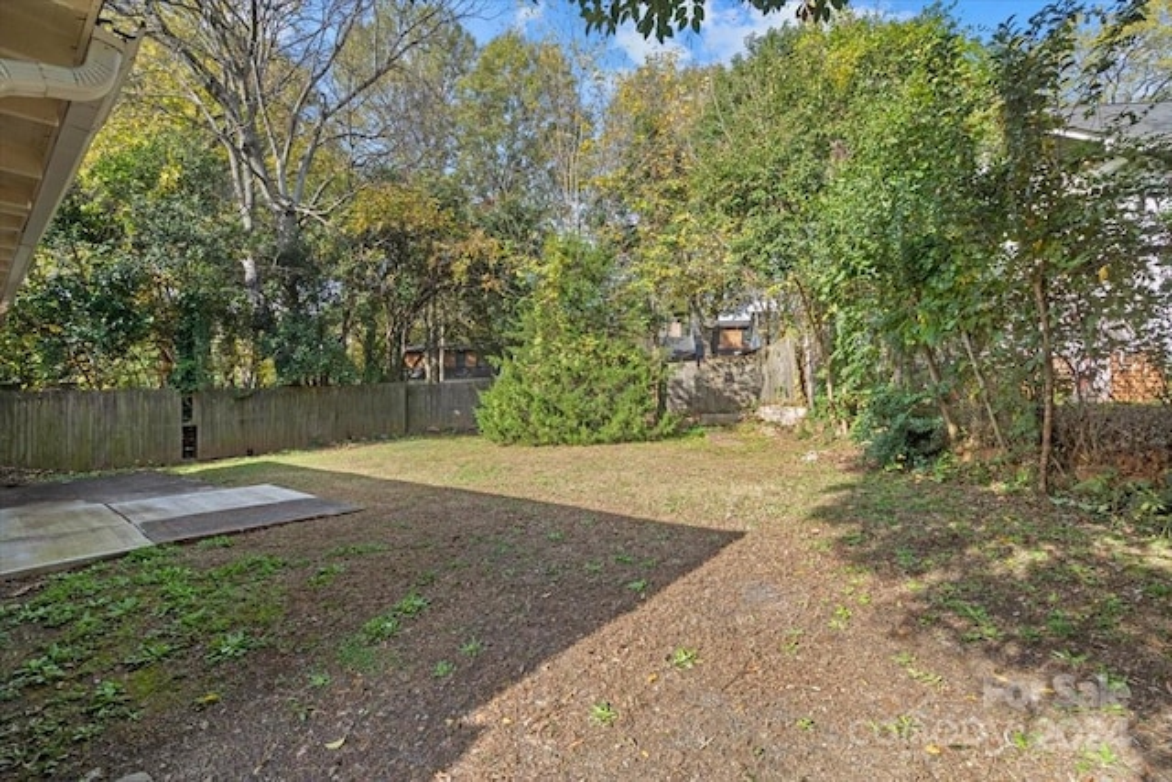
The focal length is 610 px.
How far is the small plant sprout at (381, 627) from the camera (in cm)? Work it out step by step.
Edges: (363, 635), (398, 619)
Physical size ≈ 18.7 cm
Size in the image = √((398 − 363)² + (635 − 619)²) = 38 px
Depth = focal length × physical size / size in the image = 610 × 18.7 / 38 = 300.2 cm
